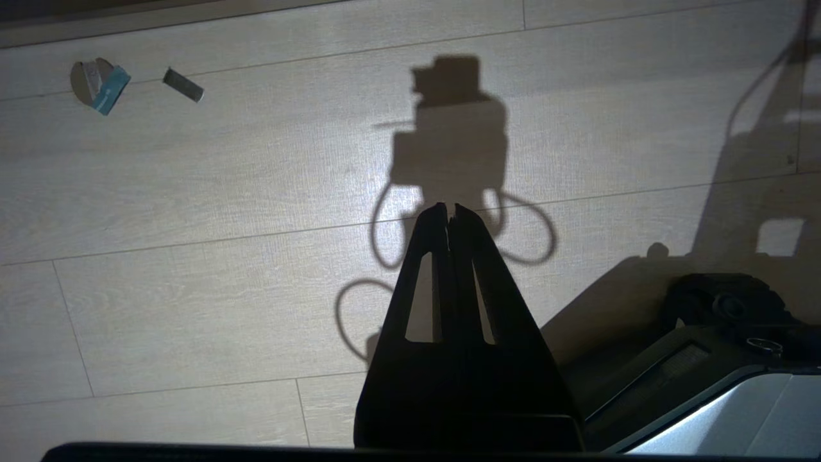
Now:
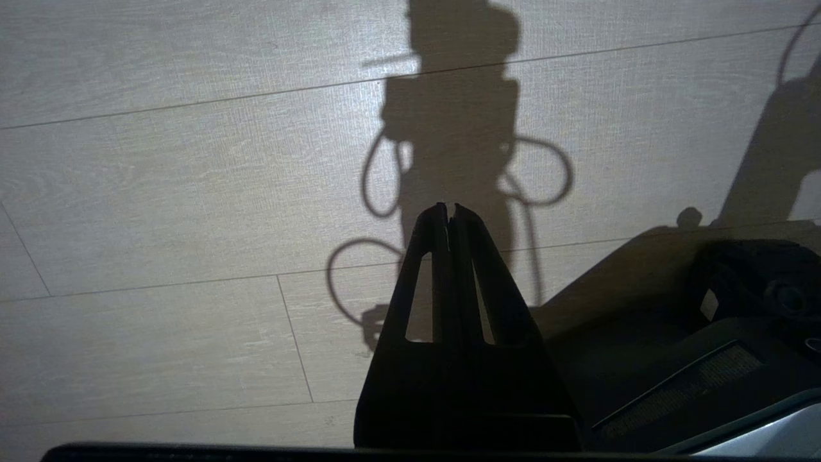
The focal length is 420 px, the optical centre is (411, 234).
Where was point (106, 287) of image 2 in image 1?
[144, 389]
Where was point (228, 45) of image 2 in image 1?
[271, 195]
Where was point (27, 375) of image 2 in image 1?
out of view
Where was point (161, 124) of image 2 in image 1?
[211, 253]
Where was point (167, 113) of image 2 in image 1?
[217, 245]
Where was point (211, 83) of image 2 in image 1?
[255, 223]
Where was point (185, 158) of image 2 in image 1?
[227, 279]
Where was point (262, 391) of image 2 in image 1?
out of view
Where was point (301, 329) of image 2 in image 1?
[314, 428]
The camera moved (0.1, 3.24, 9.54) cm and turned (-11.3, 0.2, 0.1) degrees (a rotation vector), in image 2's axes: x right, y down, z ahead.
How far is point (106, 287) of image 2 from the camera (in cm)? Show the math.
In image 1: (144, 389)
Lens distortion: small
Corrected for the turn = (144, 389) rotated by (11.3, -0.2, -0.1) degrees = (156, 301)
Shift in x = 156 − 106 = 50 px
Pixels from centre = 156 − 411 = -255 px
Depth = (focal length × move right − pixels from centre × move ahead) / shift = (420 × 0.1 − (-255) × 9.54) / 50 = (42 − (-2432.7)) / 50 = 2474.7 / 50 = 49.5 cm
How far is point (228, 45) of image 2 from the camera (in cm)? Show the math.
In image 1: (271, 195)
Lens distortion: small
Corrected for the turn = (271, 195) rotated by (11.3, -0.2, -0.1) degrees = (264, 109)
Shift in y = 109 − 45 = 64 px
Pixels from centre = 109 − 234 = -125 px
Depth = (focal length × move down − pixels from centre × move ahead) / shift = (420 × 3.24 − (-125) × 9.54) / 64 = (1360.8 − (-1192.5)) / 64 = 2553.3 / 64 = 39.9 cm
